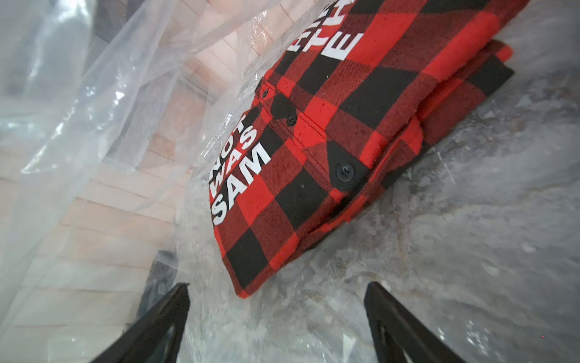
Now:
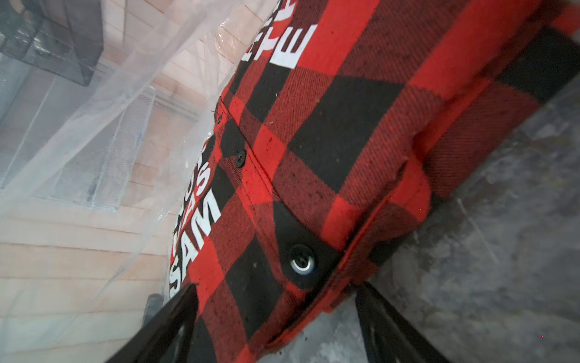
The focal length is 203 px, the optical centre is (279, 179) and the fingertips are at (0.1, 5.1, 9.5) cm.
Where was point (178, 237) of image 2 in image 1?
[222, 181]
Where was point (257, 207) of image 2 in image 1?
[311, 147]
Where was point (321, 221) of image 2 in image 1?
[361, 148]
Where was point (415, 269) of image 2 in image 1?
[407, 194]
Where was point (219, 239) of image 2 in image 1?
[269, 175]
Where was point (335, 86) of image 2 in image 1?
[375, 72]
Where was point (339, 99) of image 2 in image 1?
[379, 82]
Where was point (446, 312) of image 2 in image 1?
[423, 213]
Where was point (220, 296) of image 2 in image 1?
[270, 210]
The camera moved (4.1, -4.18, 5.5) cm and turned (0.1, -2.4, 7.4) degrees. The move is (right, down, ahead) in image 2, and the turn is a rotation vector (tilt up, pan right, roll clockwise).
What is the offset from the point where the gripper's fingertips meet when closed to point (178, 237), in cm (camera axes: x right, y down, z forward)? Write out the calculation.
Match in image 1: (222, 181)
Lens distortion: small
Without the rotation = (222, 181) rotated by (-0.1, 2.4, -7.4) degrees = (232, 188)
Disparity in x = 232 − 178 = 54 px
Pixels from centre = 232 − 279 = -47 px
Depth = (focal length × move right − pixels from centre × move ahead) / disparity = (203 × 4.1 − (-47) × 5.5) / 54 = (832.3 − (-258.5)) / 54 = 1090.8 / 54 = 20.2 cm
Right of the camera ≈ -10.0 cm
Down from the camera ≈ 5.4 cm
From the fingertips = (right, down, depth) − fingertips = (-10.0, 5.4, 20.2) − (0.1, 5.1, 9.5) = (-10.1, 0.3, 10.7) cm
Between the fingers? no
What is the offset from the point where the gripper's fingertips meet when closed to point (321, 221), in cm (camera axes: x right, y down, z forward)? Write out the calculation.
Match in image 1: (361, 148)
Lens distortion: small
Without the rotation = (361, 148) rotated by (-0.1, 2.4, -7.4) degrees = (366, 137)
Disparity in y = 137 − 221 = -84 px
Pixels from centre = 137 − 179 = -42 px
Depth = (focal length × move down − pixels from centre × move ahead) / disparity = (203 × (-4.18) − (-42) × 5.5) / (-84) = (-848.54 − (-231)) / (-84) = -617.54 / (-84) = 7.4 cm
Right of the camera = (x − centre x) × depth / focal length = (321 − 279) × 7.4 / 203 = 1.5 cm
Down from the camera = (y − centre y) × depth / focal length = (221 − 179) × 7.4 / 203 = 1.5 cm
From the fingertips = (right, down, depth) − fingertips = (1.5, 1.5, 7.4) − (0.1, 5.1, 9.5) = (1.4, -3.6, -2.1) cm
Between the fingers? no
